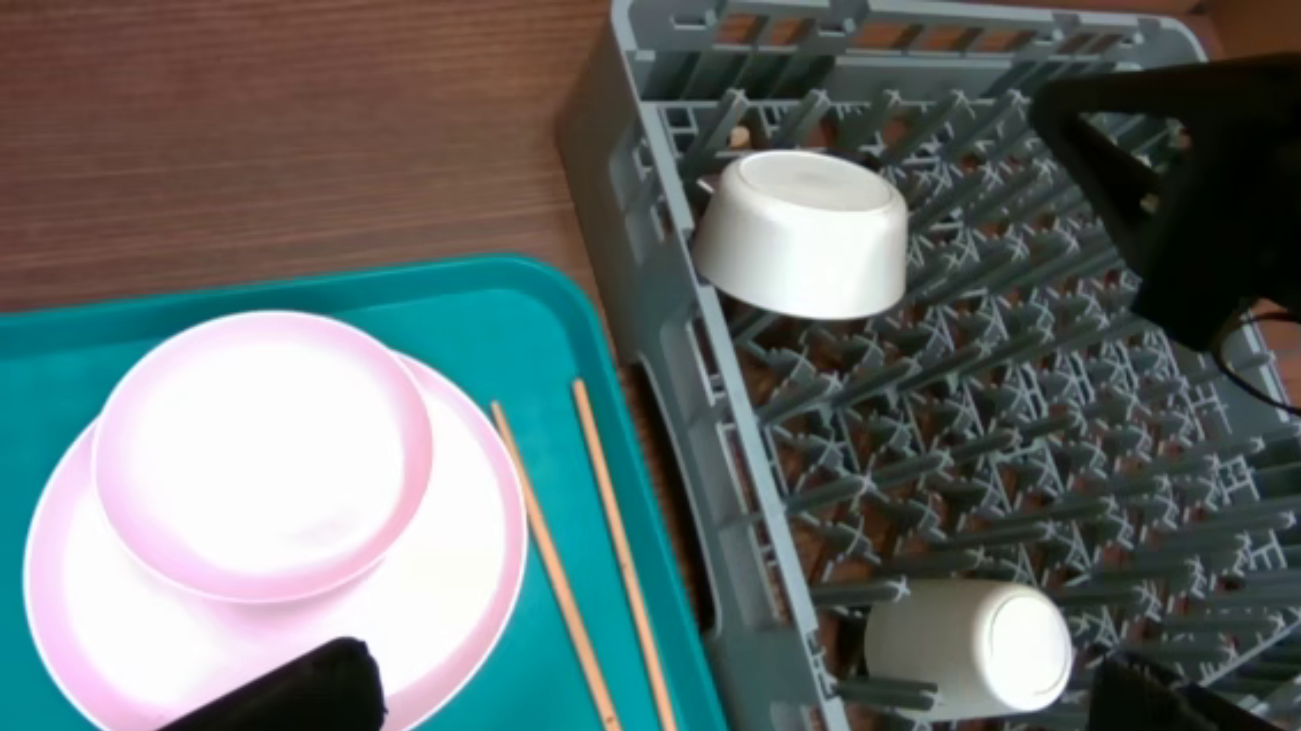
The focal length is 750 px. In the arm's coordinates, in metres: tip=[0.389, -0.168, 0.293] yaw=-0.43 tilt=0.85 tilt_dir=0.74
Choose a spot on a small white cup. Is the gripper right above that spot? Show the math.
Small white cup: pixel (805, 226)
Spot straight below the gripper: (479, 658)
Offset right in the picture ≈ 0.125 m
Offset up in the picture ≈ 0.208 m
Picture right, in the arm's axes = (cos(yaw), sin(yaw)) = (cos(-0.43), sin(-0.43)) = (0.909, -0.417)
Picture up, in the arm's axes = (-sin(yaw), cos(yaw)) = (0.417, 0.909)
Move = offset right × picture right + offset up × picture up = 0.125 × (0.909, -0.417) + 0.208 × (0.417, 0.909) = (0.200, 0.137) m
Target = tip + move = (0.389, -0.168) + (0.200, 0.137) = (0.589, -0.031) m
Distance to move = √(0.200² + 0.137²) = 0.242 m
Lined up (within 0.02 m)? 0.242 ≥ 0.02, so no
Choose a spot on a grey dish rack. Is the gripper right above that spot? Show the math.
Grey dish rack: pixel (982, 435)
Spot straight below the gripper: (479, 658)
Offset right in the picture ≈ 0.300 m
Offset up in the picture ≈ 0.142 m
Picture right, in the arm's axes = (cos(yaw), sin(yaw)) = (cos(-0.43), sin(-0.43)) = (0.909, -0.417)
Picture up, in the arm's axes = (-sin(yaw), cos(yaw)) = (0.417, 0.909)
Move = offset right × picture right + offset up × picture up = 0.300 × (0.909, -0.417) + 0.142 × (0.417, 0.909) = (0.332, 0.004) m
Target = tip + move = (0.389, -0.168) + (0.332, 0.004) = (0.721, -0.164) m
Distance to move = √(0.332² + 0.004²) = 0.332 m
Lined up (within 0.02 m)? 0.332 ≥ 0.02, so no
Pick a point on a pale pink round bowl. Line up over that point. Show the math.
Pale pink round bowl: pixel (263, 444)
Spot straight below the gripper: (479, 658)
Offset right in the picture ≈ -0.103 m
Offset up in the picture ≈ 0.090 m
Picture right, in the arm's axes = (cos(yaw), sin(yaw)) = (cos(-0.43), sin(-0.43)) = (0.909, -0.417)
Picture up, in the arm's axes = (-sin(yaw), cos(yaw)) = (0.417, 0.909)
Move = offset right × picture right + offset up × picture up = -0.103 × (0.909, -0.417) + 0.090 × (0.417, 0.909) = (-0.056, 0.125) m
Target = tip + move = (0.389, -0.168) + (-0.056, 0.125) = (0.333, -0.043) m
Distance to move = √((-0.056)² + 0.125²) = 0.137 m
Lined up already (within 0.02 m)? 0.137 ≥ 0.02, so no
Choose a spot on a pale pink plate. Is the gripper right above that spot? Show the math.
Pale pink plate: pixel (150, 647)
Spot straight below the gripper: (479, 658)
Offset right in the picture ≈ -0.128 m
Offset up in the picture ≈ 0.002 m
Picture right, in the arm's axes = (cos(yaw), sin(yaw)) = (cos(-0.43), sin(-0.43)) = (0.909, -0.417)
Picture up, in the arm's axes = (-sin(yaw), cos(yaw)) = (0.417, 0.909)
Move = offset right × picture right + offset up × picture up = -0.128 × (0.909, -0.417) + 0.002 × (0.417, 0.909) = (-0.116, 0.055) m
Target = tip + move = (0.389, -0.168) + (-0.116, 0.055) = (0.273, -0.113) m
Distance to move = √((-0.116)² + 0.055²) = 0.128 m
Lined up (within 0.02 m)? 0.128 ≥ 0.02, so no
